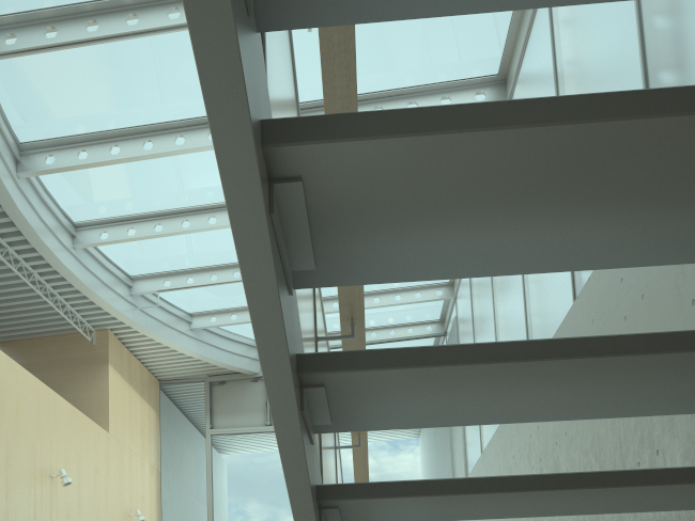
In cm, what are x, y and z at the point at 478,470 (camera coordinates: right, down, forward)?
(162, 252, 1097)

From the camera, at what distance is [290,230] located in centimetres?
143

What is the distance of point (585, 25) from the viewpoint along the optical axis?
19.8 ft

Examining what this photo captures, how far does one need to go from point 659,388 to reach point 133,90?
274 inches

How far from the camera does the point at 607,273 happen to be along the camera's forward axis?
208 inches

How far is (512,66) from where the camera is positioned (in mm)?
8467

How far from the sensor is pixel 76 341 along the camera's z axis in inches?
476

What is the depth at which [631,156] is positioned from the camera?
1.31m

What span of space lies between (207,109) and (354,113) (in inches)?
8.5

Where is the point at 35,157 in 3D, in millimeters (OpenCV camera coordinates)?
(-2858, -917, 8708)

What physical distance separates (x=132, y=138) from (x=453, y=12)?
7.79 m

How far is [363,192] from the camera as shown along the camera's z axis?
1.35 m

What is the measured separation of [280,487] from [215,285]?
4.02m

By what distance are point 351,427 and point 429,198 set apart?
0.78 metres

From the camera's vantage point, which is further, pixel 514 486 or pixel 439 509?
pixel 439 509

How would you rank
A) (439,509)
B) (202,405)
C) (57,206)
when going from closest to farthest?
1. (439,509)
2. (57,206)
3. (202,405)

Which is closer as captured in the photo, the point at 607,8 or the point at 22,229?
the point at 607,8

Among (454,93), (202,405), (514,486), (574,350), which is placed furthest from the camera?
(202,405)

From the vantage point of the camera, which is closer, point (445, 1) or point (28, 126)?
point (445, 1)

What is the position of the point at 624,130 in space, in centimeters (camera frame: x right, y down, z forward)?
(35, -15, 125)

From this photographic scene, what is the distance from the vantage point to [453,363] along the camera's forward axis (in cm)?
161

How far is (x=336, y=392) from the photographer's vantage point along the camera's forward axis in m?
1.73

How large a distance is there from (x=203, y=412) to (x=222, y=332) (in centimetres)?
146
